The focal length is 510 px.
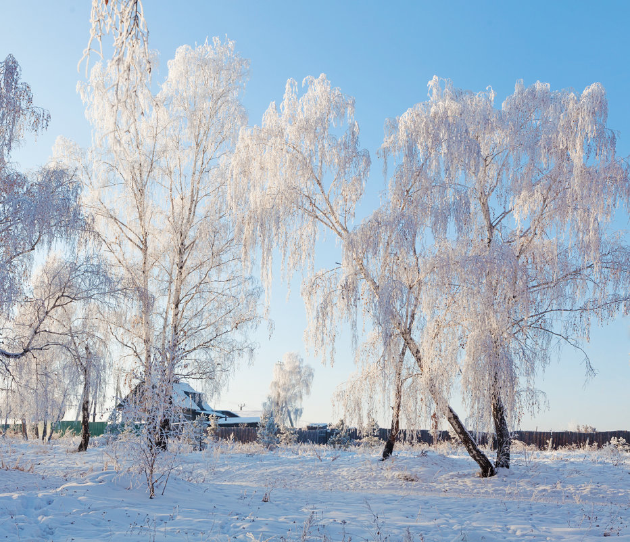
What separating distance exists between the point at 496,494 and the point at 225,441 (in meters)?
13.0

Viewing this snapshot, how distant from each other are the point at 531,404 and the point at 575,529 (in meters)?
3.79

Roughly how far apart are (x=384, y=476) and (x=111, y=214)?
32.3 ft

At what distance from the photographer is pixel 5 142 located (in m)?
9.39

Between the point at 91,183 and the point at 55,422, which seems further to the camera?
the point at 55,422

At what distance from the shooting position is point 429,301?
34.2 ft

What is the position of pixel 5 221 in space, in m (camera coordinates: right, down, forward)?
(-5.66, -0.90, 9.36)

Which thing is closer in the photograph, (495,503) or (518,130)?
(495,503)

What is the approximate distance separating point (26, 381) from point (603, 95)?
13.5 meters

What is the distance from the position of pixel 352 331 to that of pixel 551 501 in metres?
4.61

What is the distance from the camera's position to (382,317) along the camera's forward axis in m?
10.1

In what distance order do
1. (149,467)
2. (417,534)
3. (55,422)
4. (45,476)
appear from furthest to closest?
(55,422), (45,476), (149,467), (417,534)

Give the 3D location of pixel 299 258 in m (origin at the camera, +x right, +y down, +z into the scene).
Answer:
(-0.36, -0.29, 11.59)

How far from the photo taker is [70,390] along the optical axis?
12.9 m

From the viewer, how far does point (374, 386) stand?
1219 cm

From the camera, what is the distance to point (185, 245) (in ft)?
45.8

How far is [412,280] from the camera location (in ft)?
36.7

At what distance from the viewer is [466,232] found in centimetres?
1097

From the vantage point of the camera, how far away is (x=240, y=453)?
15.9 meters

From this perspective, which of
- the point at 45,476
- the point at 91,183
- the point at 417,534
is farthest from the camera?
the point at 91,183

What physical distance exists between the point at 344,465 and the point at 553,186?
8.23m

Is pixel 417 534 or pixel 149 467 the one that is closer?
pixel 417 534

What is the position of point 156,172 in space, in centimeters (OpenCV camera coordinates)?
(-439, -273, 1420)
